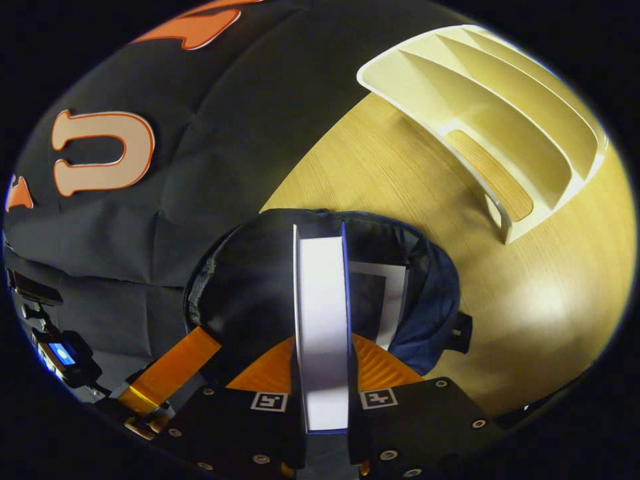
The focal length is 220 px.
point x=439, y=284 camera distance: 24.2 cm
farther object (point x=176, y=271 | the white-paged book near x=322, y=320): Point x=176, y=271
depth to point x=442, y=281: 24.2 cm
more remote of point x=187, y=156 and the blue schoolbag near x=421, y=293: Point x=187, y=156
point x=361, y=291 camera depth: 31.5 cm
